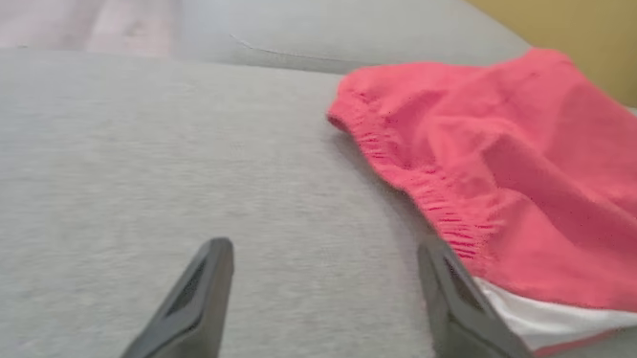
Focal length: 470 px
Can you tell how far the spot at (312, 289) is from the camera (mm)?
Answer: about 190 mm
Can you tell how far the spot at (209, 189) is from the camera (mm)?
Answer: about 231 mm
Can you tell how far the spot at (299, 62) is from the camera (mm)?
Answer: about 575 mm
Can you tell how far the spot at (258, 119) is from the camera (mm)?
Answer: about 302 mm
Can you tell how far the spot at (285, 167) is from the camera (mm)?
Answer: about 257 mm
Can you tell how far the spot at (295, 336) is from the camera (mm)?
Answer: about 171 mm
